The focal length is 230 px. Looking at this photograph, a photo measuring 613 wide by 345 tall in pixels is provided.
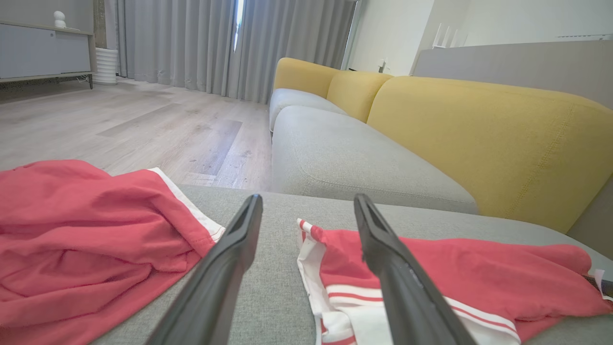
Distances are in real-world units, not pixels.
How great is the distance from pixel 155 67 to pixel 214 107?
1357 mm

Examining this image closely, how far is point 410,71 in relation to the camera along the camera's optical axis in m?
1.697

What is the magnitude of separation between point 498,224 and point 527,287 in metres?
0.276

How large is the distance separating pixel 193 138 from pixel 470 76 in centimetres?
166.5

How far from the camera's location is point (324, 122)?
1.026 metres

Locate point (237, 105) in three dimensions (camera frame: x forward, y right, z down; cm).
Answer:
(285.5, -83.9, -95.2)

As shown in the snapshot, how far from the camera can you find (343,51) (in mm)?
3274

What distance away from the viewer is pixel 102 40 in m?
2.307

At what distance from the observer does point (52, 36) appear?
5.204ft

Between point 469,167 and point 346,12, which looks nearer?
point 469,167

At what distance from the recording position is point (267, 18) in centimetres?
297.6

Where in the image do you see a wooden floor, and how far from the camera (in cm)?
(143, 124), 156.4 cm

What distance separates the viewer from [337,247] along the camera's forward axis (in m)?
0.194

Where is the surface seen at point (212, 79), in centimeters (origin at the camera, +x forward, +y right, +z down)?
(318.4, -128.3, -142.4)

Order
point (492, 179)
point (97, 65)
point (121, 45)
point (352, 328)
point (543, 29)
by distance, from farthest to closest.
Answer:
point (121, 45) > point (97, 65) > point (543, 29) > point (492, 179) > point (352, 328)

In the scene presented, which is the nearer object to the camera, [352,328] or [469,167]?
[352,328]

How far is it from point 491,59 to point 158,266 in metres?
1.508

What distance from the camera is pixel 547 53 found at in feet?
2.771
